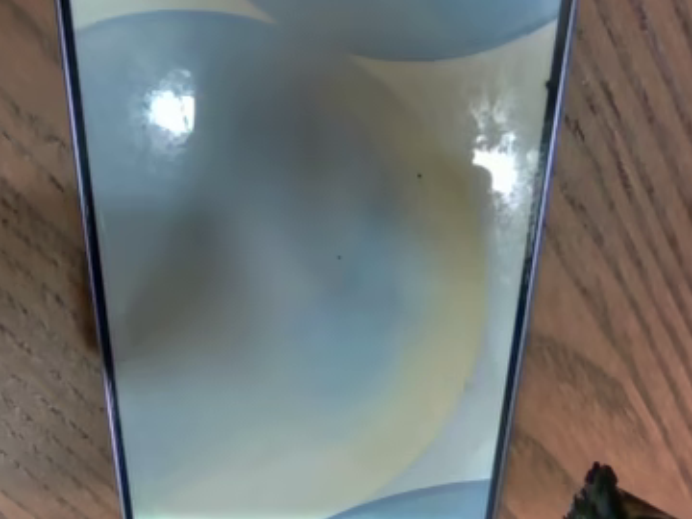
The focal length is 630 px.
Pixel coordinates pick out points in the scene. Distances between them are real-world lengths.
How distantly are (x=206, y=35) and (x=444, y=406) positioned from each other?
79mm

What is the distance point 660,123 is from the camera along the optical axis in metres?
0.12

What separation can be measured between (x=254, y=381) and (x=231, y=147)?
0.142 feet

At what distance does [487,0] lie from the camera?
0.10m

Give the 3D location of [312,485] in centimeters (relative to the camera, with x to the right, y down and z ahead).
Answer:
(-0.7, 4.5, 12.3)

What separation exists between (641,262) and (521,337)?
26 mm

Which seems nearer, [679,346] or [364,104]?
[364,104]

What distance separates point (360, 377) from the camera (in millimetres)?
118

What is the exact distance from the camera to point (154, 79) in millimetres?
100

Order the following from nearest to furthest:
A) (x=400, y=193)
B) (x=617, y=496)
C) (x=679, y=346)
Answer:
1. (x=617, y=496)
2. (x=400, y=193)
3. (x=679, y=346)

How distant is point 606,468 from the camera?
0.14 metres

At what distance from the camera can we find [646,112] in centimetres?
11.6

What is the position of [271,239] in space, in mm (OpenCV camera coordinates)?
(-13, -3, 109)

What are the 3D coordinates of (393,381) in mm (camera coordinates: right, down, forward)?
(9, 23, 119)

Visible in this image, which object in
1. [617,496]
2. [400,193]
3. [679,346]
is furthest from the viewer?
[679,346]

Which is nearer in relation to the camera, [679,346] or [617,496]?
[617,496]

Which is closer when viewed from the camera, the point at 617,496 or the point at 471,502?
the point at 617,496

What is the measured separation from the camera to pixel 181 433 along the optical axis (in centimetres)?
11.7

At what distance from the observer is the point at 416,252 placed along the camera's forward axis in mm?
114

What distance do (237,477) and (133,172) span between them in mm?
62

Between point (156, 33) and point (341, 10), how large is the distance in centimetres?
2.9

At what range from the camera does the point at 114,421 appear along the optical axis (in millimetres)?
118

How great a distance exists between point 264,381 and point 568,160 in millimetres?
68
